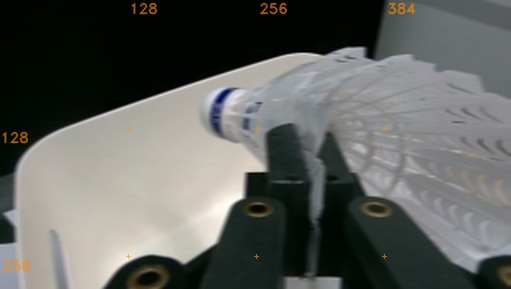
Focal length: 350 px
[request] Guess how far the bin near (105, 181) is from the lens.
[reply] 29.0cm
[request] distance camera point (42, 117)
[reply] 90.3cm
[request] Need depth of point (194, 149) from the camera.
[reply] 32.6cm
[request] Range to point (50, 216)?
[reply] 24.1cm
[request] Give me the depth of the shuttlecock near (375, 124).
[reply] 13.6cm
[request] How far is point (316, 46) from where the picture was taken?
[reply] 128.3cm
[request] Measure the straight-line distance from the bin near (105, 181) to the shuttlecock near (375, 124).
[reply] 23.4cm
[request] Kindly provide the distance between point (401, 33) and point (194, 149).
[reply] 142.6cm
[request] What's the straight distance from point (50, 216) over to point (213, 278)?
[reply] 23.3cm
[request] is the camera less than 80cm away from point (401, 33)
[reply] no
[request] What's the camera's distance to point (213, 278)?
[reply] 5.1cm
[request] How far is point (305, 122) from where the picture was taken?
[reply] 9.6cm
